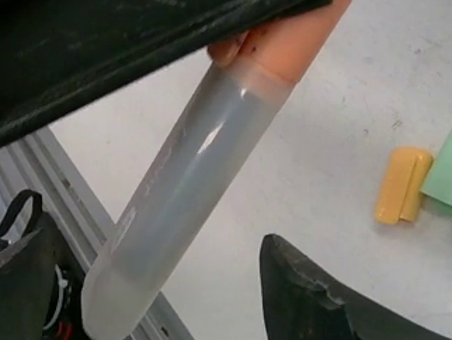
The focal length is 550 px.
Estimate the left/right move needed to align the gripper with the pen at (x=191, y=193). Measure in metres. right 0.009
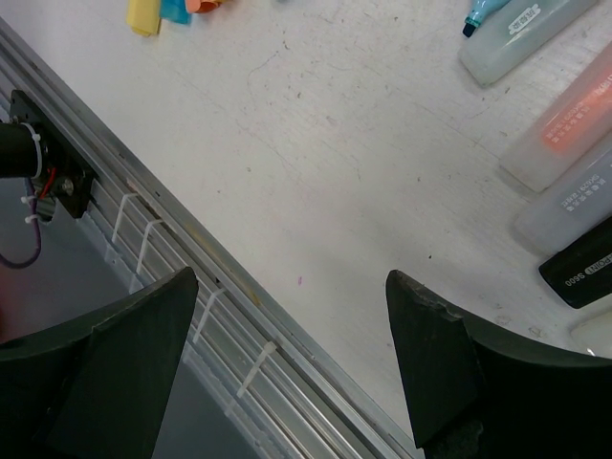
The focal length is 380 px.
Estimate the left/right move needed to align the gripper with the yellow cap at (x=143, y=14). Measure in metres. left 0.123
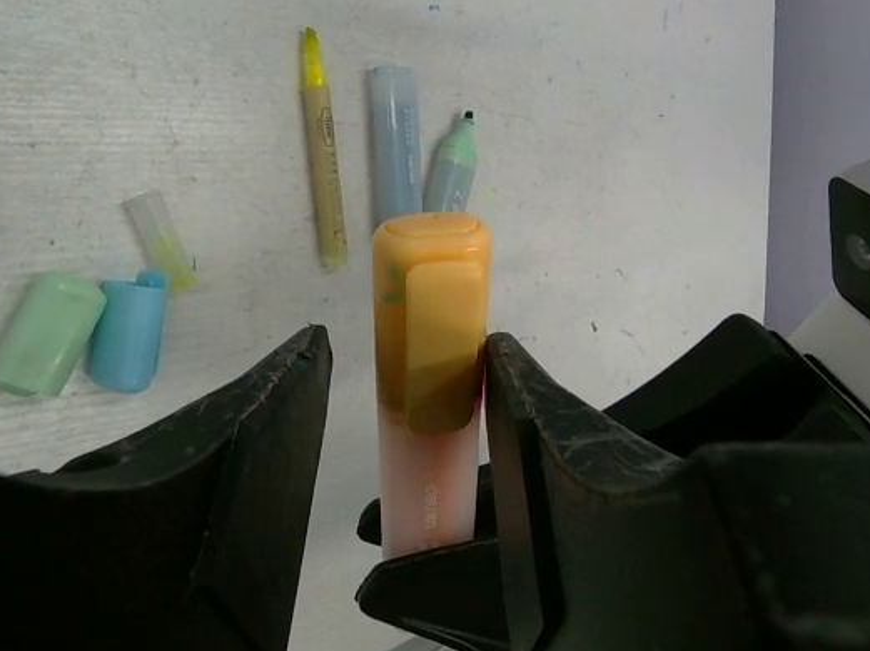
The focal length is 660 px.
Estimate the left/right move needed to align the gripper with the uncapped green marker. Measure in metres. right 0.016
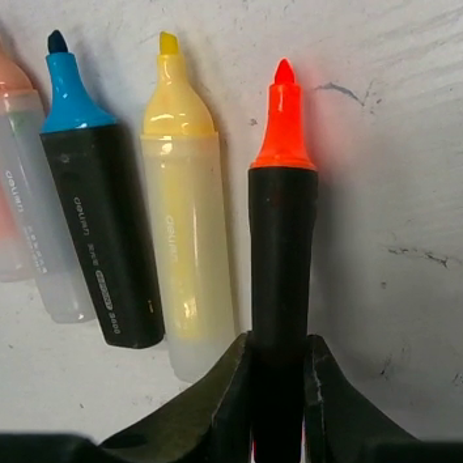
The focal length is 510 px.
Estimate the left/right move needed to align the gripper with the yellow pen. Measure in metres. left 0.027
